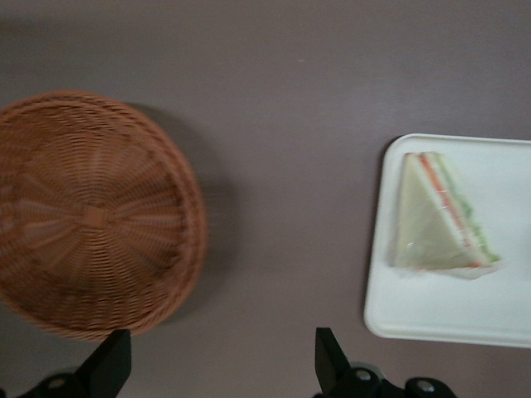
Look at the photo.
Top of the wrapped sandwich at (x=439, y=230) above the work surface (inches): 4
